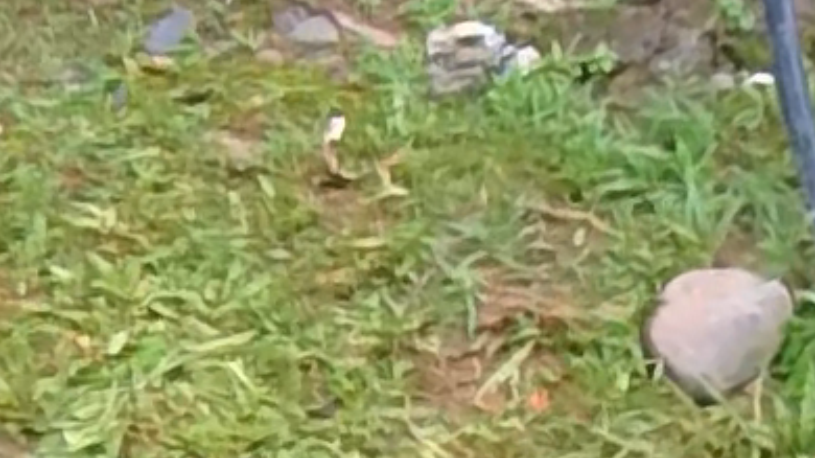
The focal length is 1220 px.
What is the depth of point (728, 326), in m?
0.720
